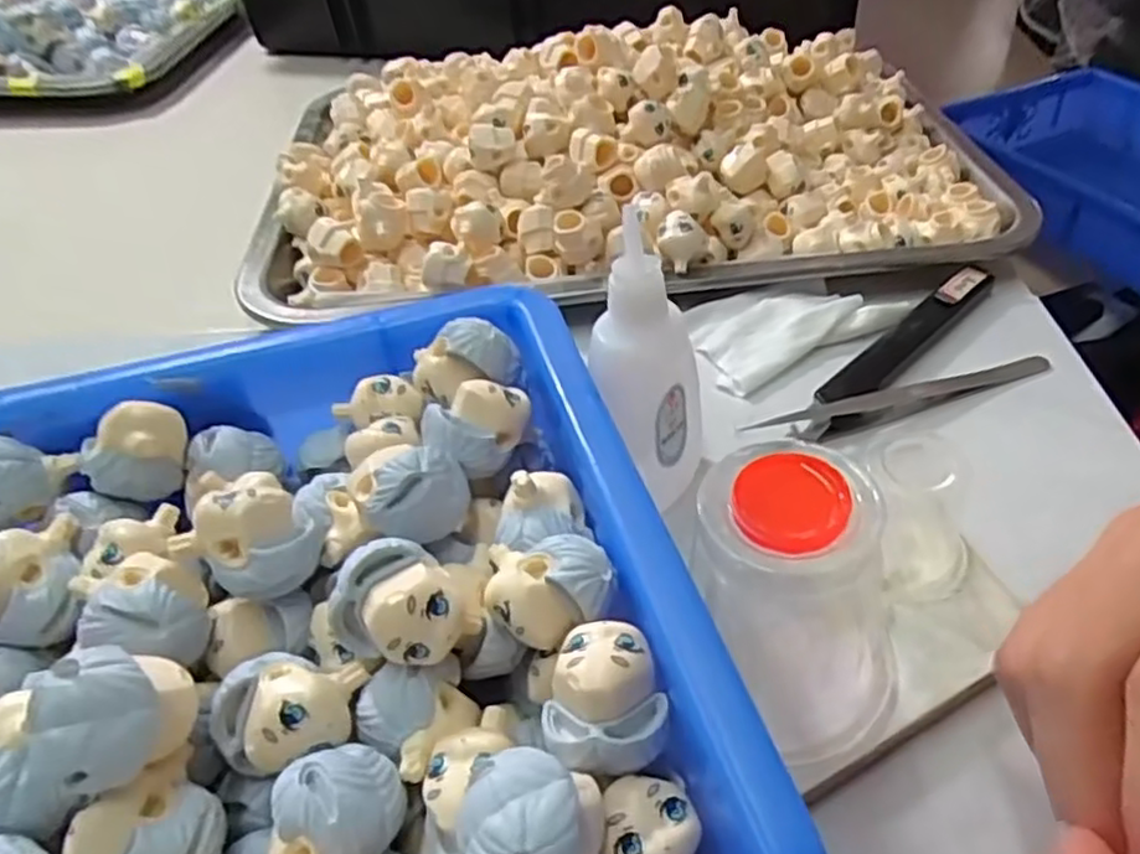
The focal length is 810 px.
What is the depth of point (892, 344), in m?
0.314
